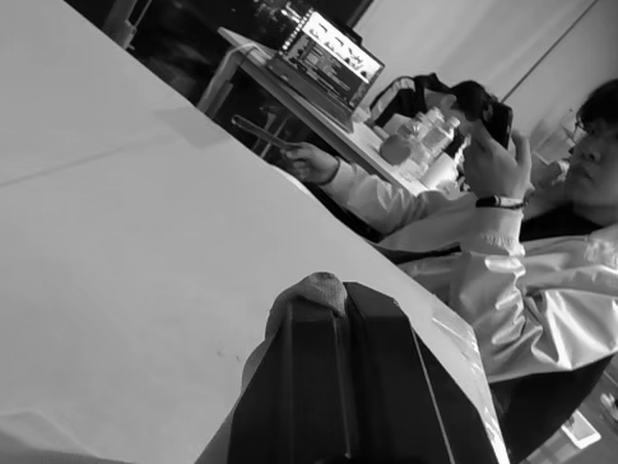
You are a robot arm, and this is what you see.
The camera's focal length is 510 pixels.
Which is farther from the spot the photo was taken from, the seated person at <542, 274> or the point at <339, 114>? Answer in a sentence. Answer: Between the seated person at <542, 274> and the point at <339, 114>, the object deeper in the scene is the point at <339, 114>.
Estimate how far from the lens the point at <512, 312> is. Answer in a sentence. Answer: In this image, the depth of the point at <512, 312> is roughly 796 mm.
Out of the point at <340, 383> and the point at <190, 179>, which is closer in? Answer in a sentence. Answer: Between the point at <190, 179> and the point at <340, 383>, the nearer to the camera turns out to be the point at <340, 383>.
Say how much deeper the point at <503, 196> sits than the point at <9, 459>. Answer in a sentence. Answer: Compared with the point at <9, 459>, the point at <503, 196> is farther from the lens by 687 mm.
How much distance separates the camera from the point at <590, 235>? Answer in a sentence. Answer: The camera sees the point at <590, 235> at a depth of 902 mm.
